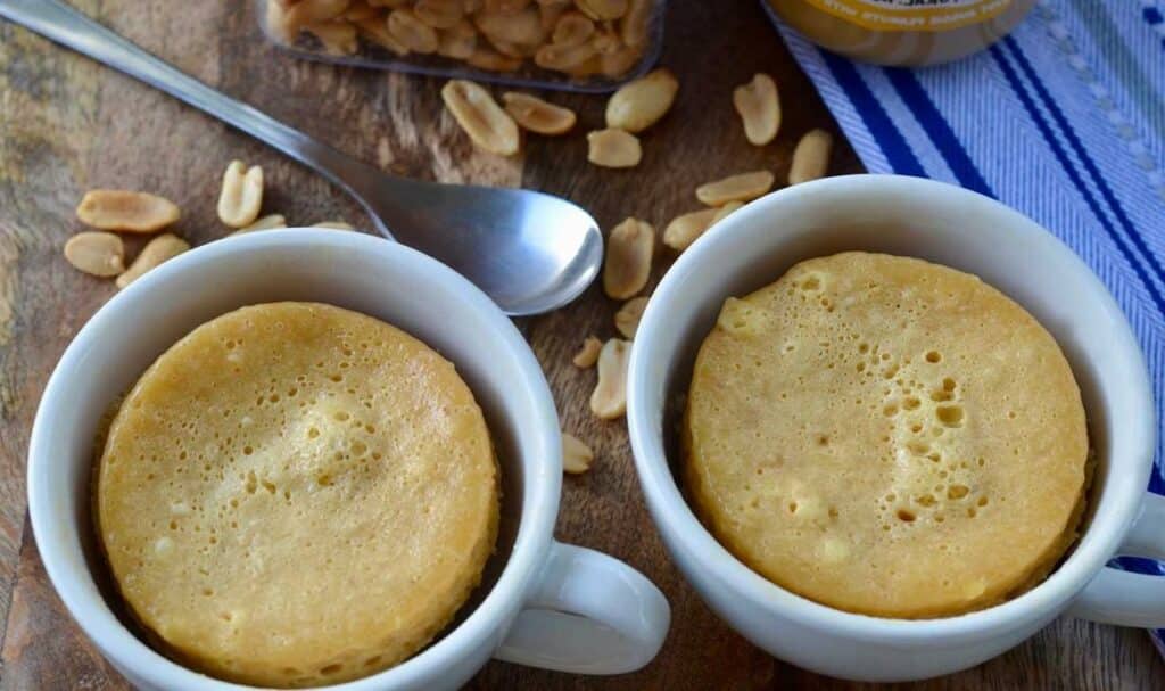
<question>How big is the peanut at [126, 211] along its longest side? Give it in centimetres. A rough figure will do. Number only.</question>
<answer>2</answer>
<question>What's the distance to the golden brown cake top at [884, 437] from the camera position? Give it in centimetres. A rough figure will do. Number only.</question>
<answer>40</answer>
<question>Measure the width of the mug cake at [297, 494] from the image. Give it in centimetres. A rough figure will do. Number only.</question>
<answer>7</answer>
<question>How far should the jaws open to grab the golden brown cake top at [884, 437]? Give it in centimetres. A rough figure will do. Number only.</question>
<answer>7</answer>
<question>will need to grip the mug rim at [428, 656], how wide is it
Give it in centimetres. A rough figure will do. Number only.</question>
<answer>8</answer>
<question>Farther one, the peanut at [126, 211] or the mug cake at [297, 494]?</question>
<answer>peanut</answer>
